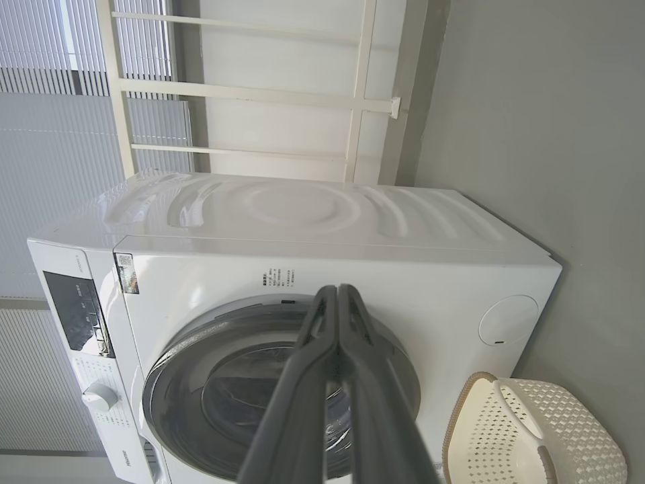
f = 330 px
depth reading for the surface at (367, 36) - 1016 millimeters.
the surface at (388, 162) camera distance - 1191 millimeters.
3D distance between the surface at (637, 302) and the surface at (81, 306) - 749 millimeters.
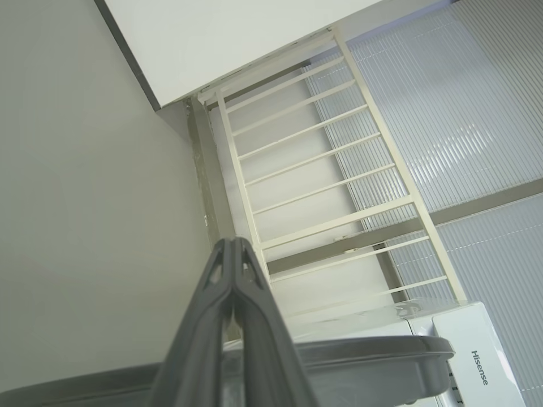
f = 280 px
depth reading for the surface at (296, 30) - 1178 millimeters.
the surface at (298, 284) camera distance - 1466 millimeters.
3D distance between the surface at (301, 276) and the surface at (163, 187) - 832 millimeters.
